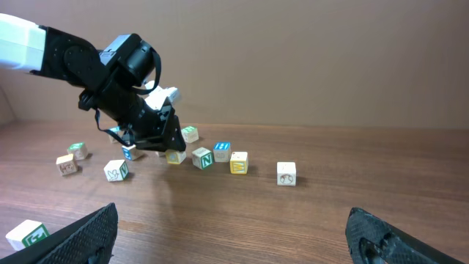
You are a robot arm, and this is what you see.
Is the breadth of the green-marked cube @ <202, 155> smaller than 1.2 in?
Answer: No.
